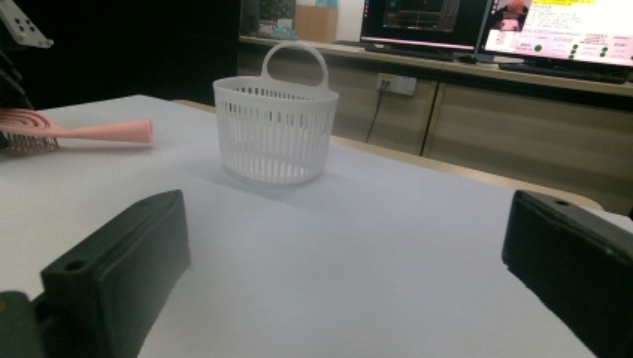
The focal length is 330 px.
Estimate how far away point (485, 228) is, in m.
0.306
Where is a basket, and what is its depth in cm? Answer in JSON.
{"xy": [275, 133], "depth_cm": 32.1}
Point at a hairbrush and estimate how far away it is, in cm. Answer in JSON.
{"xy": [88, 130], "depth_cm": 37.1}
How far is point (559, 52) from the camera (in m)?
1.404
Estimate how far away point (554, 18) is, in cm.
137.5
